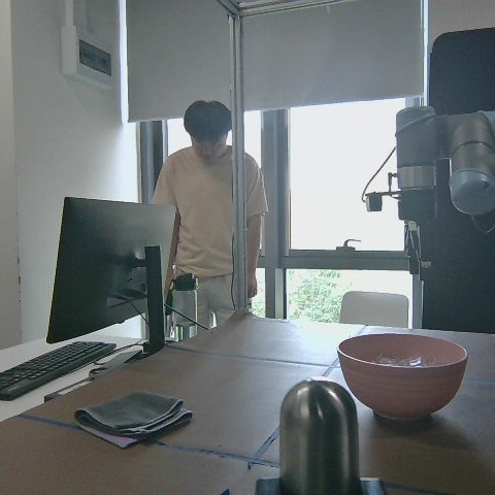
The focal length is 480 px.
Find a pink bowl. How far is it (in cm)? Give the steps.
Position in the image: (404, 375)
Edge pixels: (343, 373), (461, 379)
Size in pixels = sqrt((461 - 343)**2 + (379 - 373)**2) = 118 px
Actual size ~ 16.6 cm
Distance from the camera = focal length * actual size / size in pixels = 480 * 16.6 / 118 = 67.5 cm
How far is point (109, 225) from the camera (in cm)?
116.8
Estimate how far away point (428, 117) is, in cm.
89.9
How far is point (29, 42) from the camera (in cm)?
224.2
